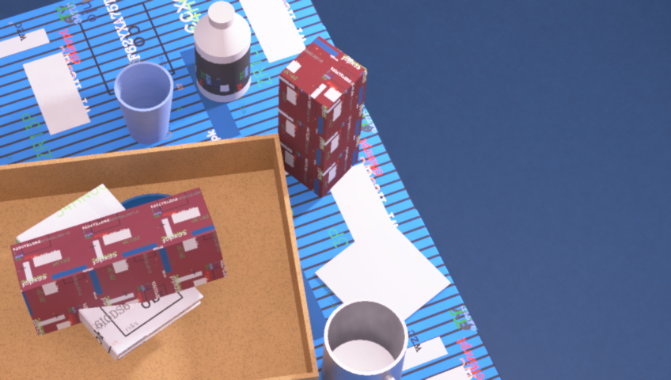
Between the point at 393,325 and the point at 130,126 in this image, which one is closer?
the point at 393,325

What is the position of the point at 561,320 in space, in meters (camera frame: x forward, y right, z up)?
(2.919, 0.391, -0.226)

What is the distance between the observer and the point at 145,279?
1.800 m

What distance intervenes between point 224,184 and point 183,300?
17.9 centimetres

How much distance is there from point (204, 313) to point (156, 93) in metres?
0.275

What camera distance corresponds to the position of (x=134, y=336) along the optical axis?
5.898 ft

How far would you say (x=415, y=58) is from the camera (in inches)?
124.85

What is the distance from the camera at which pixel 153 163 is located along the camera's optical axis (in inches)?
75.32

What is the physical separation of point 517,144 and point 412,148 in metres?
0.194

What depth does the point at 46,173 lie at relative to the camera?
1895 millimetres

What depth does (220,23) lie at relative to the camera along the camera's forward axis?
1.901 metres

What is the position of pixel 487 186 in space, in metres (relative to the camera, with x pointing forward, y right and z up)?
(3.043, 0.275, 0.006)

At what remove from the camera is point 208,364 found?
6.056ft

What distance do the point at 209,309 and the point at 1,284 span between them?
0.770ft

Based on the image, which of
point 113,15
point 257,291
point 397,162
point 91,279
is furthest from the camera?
point 397,162

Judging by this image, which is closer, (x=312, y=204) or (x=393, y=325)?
(x=393, y=325)

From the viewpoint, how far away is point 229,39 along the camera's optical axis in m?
1.922
